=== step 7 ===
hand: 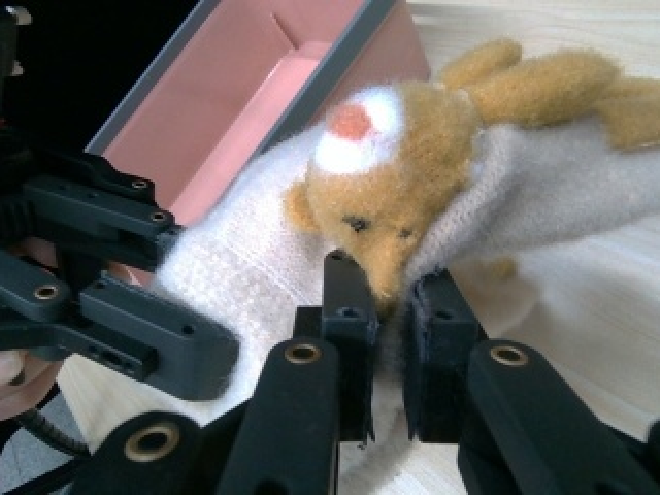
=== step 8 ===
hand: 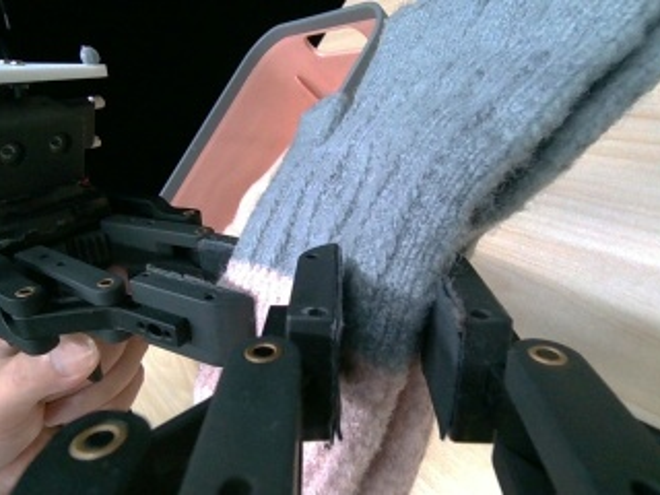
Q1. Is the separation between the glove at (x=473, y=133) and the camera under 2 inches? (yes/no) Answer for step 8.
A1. no

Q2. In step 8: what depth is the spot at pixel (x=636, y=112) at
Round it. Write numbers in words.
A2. nine inches

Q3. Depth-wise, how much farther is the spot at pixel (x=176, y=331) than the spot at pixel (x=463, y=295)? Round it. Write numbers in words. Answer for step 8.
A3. two inches

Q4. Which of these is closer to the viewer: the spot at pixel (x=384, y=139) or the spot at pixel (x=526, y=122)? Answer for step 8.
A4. the spot at pixel (x=526, y=122)

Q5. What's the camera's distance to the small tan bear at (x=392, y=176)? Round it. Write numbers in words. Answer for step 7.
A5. three inches

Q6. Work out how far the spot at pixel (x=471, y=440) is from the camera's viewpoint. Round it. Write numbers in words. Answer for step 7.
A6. three inches

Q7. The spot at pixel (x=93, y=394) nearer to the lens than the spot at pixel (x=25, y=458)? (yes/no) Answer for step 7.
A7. yes

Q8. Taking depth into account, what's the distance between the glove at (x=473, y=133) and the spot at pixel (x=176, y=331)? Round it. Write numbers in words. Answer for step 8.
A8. four inches

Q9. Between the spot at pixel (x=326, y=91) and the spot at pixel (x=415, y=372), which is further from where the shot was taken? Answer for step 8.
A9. the spot at pixel (x=326, y=91)

